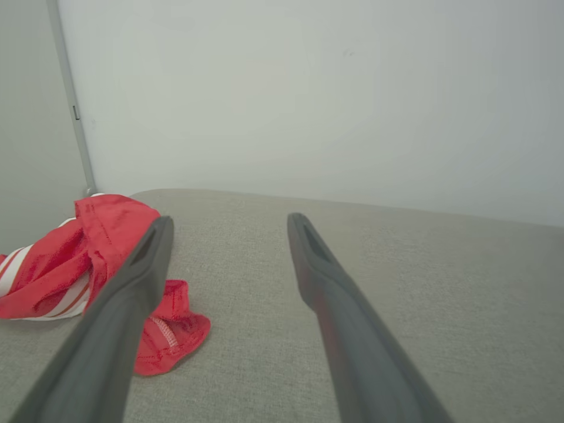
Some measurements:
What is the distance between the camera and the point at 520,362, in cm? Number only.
25.8
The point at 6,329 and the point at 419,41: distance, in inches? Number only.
30.4
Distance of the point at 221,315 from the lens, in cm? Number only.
26.7
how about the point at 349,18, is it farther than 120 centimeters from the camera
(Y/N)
N.
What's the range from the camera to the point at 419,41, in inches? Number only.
22.6
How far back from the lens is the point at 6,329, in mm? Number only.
236
